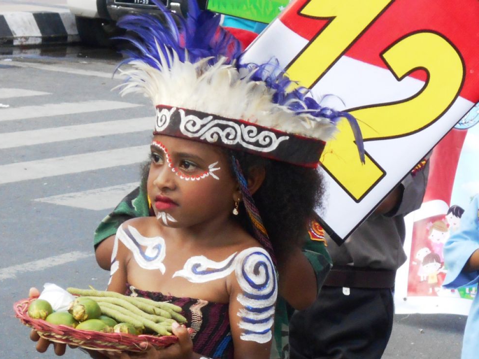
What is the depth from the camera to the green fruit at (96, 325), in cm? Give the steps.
Edges: (76, 325), (112, 329)
Actual size parallel to the image plane ~ 5.1 cm
Size in pixels = sqrt((112 - 76)**2 + (329 - 325)**2) = 36 px
Focal length ~ 2880 px
Distance = focal length * actual size / size in pixels = 2880 * 5.1 / 36 = 408.0 cm
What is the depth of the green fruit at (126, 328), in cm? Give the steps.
Edges: (113, 329), (139, 332)
Actual size parallel to the image plane ~ 3.8 cm
Size in pixels = sqrt((139 - 113)**2 + (332 - 329)**2) = 26 px
Distance = focal length * actual size / size in pixels = 2880 * 3.8 / 26 = 420.9 cm
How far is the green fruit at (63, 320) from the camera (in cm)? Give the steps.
Edges: (45, 318), (77, 324)
Actual size parallel to the image plane ~ 4.6 cm
Size in pixels = sqrt((77 - 45)**2 + (324 - 318)**2) = 33 px
Distance = focal length * actual size / size in pixels = 2880 * 4.6 / 33 = 401.5 cm
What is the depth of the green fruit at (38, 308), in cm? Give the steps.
Edges: (27, 310), (53, 310)
Actual size parallel to the image plane ~ 3.7 cm
Size in pixels = 53 - 27 = 26 px
Distance = focal length * actual size / size in pixels = 2880 * 3.7 / 26 = 409.8 cm
